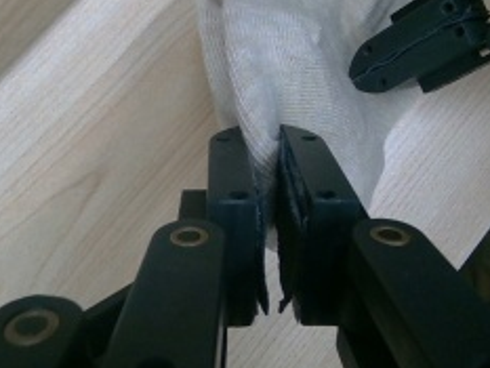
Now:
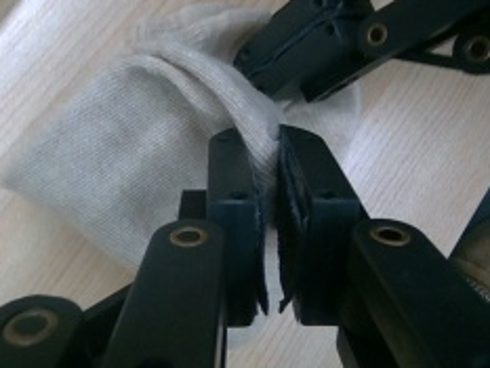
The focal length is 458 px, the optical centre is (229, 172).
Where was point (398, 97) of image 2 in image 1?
out of view
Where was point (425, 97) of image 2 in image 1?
out of view
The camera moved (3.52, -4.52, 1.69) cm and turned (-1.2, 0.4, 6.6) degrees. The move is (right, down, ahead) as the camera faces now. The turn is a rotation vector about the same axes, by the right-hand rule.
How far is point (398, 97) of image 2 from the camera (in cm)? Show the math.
Match in image 1: out of view, so can't triangulate
Depth by eye ~ 16.3 cm
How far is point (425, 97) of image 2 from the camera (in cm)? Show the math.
Match in image 1: out of view, so can't triangulate
Depth by eye ~ 16.5 cm
